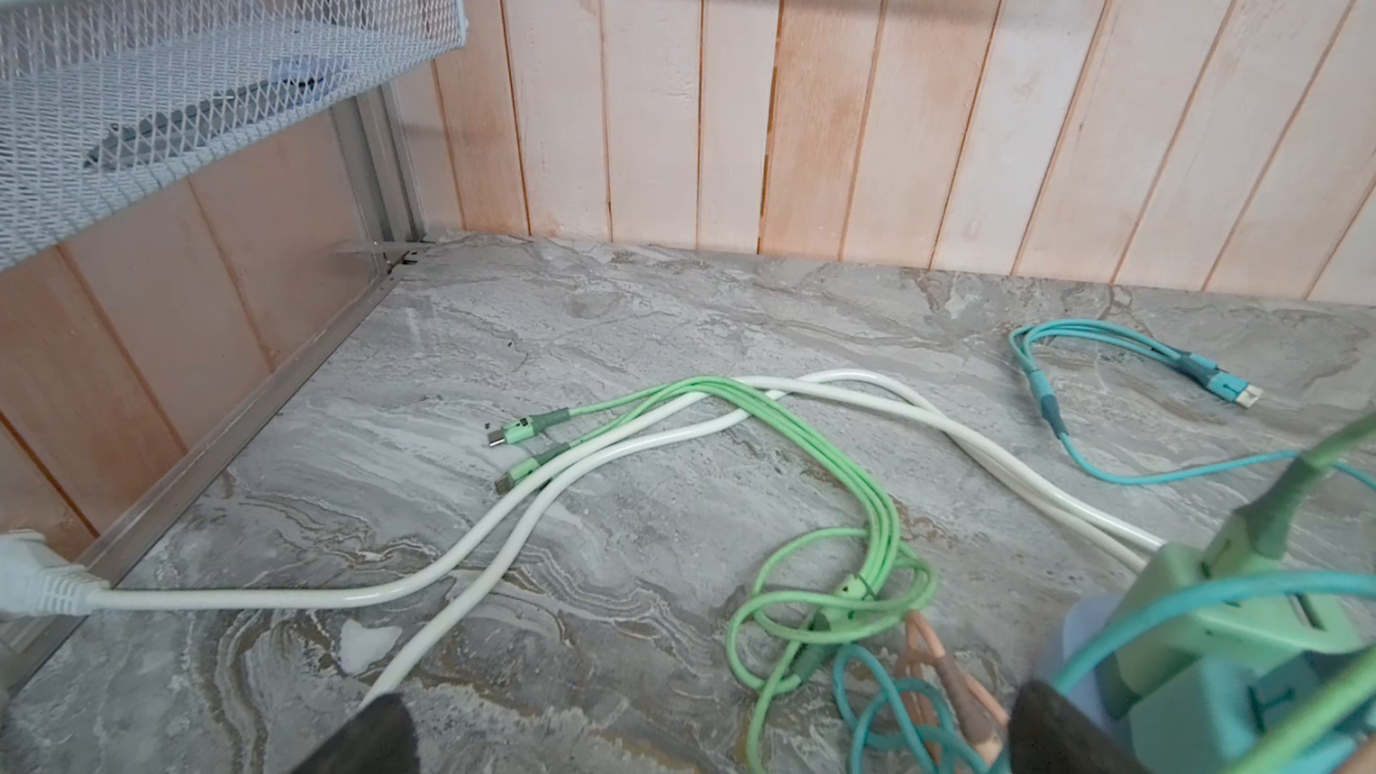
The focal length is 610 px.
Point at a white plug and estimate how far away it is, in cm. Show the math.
Pixel: (27, 580)
Edge pixels: (36, 532), (36, 614)
Size in the image = 614 - 532 = 82 px
True size ~ 3.0 cm
Depth = focal length * true size / size in the image = 610 * 3.0 / 82 = 22.3 cm
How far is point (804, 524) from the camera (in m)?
0.26
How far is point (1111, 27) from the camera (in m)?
0.39
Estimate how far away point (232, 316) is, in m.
0.36
